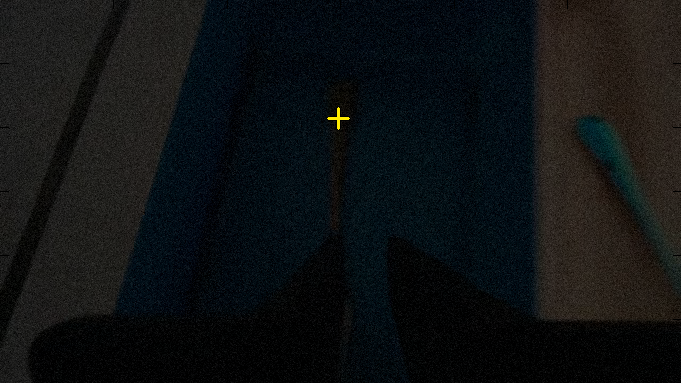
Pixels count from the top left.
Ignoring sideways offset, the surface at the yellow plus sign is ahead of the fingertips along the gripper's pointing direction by 14.4 cm.
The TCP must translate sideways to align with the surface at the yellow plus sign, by 1.3 cm left.
